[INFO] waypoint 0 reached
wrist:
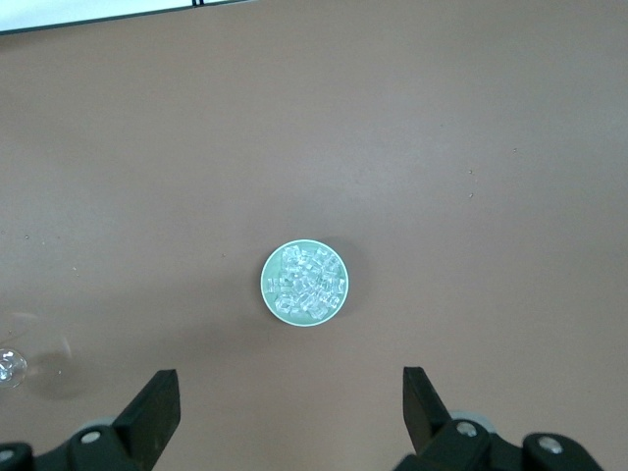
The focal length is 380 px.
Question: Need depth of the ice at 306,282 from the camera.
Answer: 59.1 centimetres

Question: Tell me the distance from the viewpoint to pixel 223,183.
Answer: 62.0 centimetres

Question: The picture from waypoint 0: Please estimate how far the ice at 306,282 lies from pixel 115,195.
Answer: 34.5 centimetres

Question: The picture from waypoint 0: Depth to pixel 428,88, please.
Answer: 61.1 centimetres

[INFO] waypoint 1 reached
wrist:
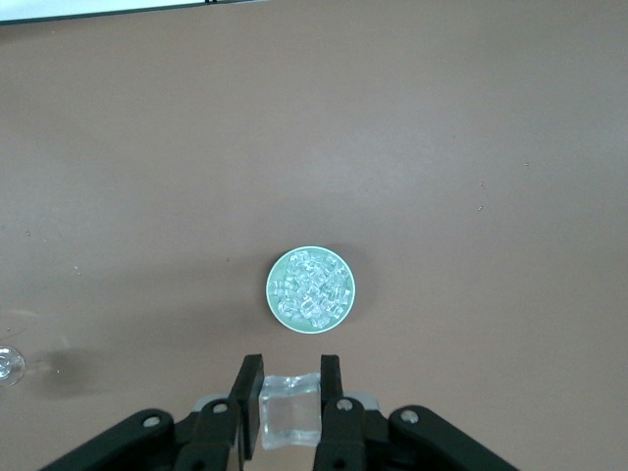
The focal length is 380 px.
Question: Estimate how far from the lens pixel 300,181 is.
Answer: 60.9 centimetres

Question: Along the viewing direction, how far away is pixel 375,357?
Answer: 63.4 centimetres

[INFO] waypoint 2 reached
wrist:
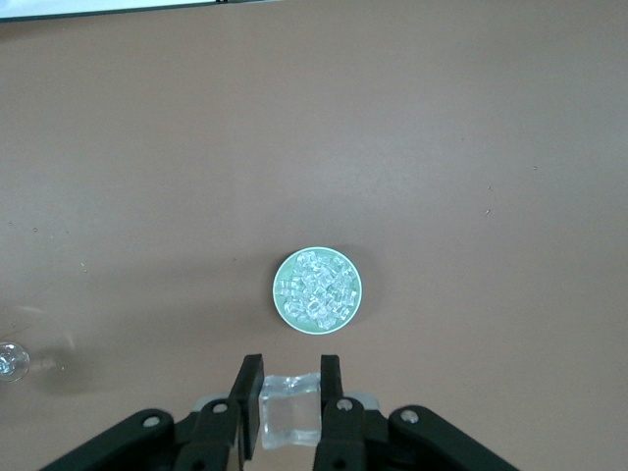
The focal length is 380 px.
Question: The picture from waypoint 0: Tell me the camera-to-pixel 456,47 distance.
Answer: 60.6 centimetres

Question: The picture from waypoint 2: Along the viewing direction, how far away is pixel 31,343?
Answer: 62.7 centimetres

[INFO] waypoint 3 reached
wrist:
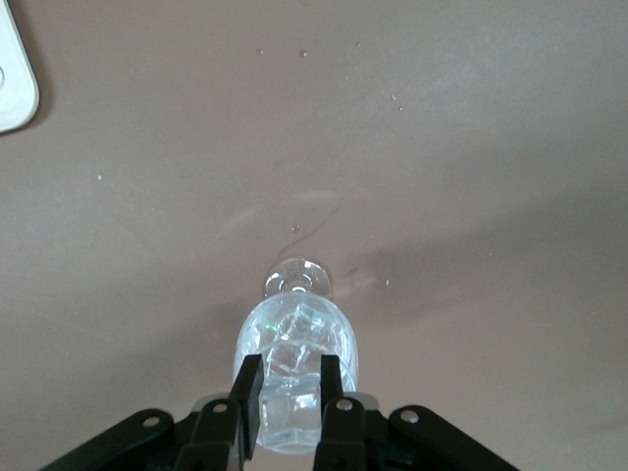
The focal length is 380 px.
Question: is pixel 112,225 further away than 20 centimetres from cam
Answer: yes

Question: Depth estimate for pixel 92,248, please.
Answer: 37.2 centimetres

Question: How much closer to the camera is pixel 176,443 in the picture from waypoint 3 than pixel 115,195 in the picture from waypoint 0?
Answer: 51.3 centimetres

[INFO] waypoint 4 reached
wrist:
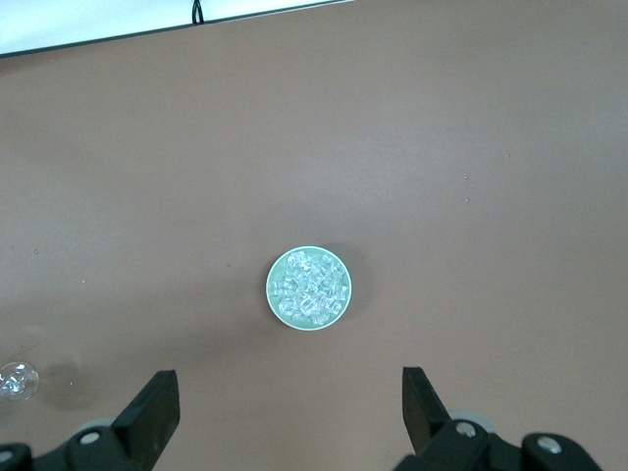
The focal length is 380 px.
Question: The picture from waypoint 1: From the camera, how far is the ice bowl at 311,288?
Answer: 58.4 centimetres

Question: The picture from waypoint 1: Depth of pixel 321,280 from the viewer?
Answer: 58.2 centimetres

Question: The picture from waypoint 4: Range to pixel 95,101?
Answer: 62.7 centimetres

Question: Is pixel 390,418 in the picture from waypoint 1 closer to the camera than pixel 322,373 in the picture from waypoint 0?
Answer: yes

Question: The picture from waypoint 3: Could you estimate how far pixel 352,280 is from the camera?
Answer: 38.4 centimetres

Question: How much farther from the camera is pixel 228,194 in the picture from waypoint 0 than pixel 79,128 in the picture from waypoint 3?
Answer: 26.6 centimetres

